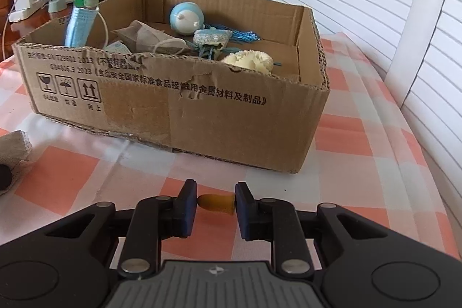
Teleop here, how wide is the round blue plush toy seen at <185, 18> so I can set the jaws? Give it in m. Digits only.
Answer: 0.046
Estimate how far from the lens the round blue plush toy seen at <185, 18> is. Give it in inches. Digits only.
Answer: 13.1
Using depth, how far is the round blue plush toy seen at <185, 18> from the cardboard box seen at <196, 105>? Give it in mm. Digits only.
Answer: 202
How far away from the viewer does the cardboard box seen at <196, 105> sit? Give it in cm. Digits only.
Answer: 17.6
